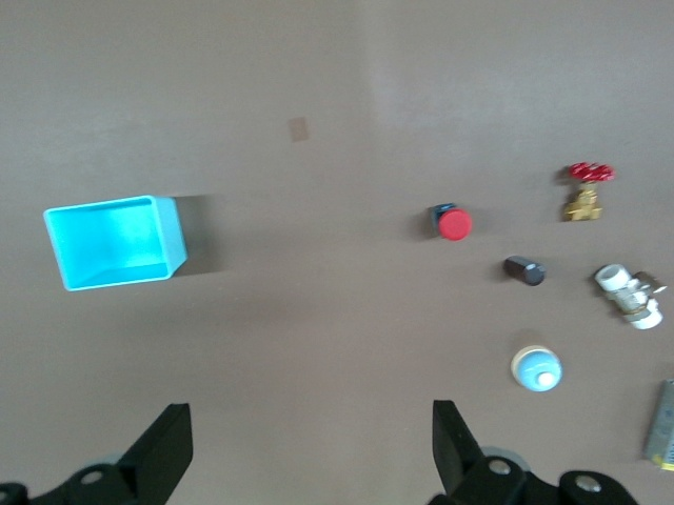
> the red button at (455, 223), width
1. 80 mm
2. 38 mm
2
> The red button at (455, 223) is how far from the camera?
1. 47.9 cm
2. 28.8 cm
1
